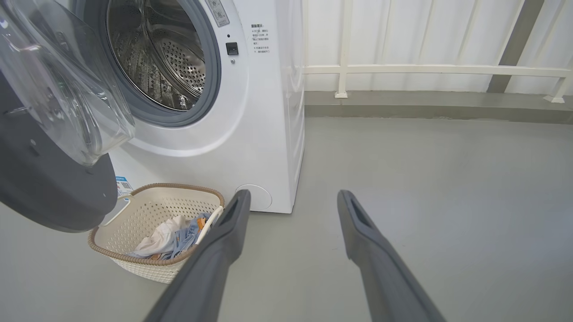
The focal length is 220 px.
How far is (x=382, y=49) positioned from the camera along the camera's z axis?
3.672ft

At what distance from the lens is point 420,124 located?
107.6 cm

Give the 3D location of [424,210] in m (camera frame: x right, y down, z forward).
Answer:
(0.399, 0.145, 0.636)

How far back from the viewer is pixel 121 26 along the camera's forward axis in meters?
0.534

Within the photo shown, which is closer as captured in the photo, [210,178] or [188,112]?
[188,112]

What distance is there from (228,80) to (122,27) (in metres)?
0.348

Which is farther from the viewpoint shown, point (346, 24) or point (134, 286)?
point (346, 24)

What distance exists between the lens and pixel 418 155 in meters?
0.862

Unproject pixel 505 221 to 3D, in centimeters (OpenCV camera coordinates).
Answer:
(59.2, 16.6, 57.7)

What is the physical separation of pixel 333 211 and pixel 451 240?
30.1cm

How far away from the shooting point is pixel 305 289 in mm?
482

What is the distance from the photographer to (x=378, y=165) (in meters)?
0.832

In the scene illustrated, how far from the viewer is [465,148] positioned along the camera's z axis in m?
0.877

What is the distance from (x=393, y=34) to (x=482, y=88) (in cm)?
60.5

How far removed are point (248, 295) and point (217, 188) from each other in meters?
0.277

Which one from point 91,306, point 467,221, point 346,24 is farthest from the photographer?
point 346,24

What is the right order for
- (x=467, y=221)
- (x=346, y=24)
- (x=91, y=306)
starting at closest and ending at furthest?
(x=91, y=306), (x=467, y=221), (x=346, y=24)

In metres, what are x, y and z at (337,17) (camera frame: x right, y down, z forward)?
(0.254, -0.685, 1.064)

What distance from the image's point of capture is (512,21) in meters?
0.928

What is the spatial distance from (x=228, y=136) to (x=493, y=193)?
79.7cm

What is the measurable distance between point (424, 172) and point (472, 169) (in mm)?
168

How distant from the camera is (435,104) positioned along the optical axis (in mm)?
1093

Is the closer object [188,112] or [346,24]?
[188,112]
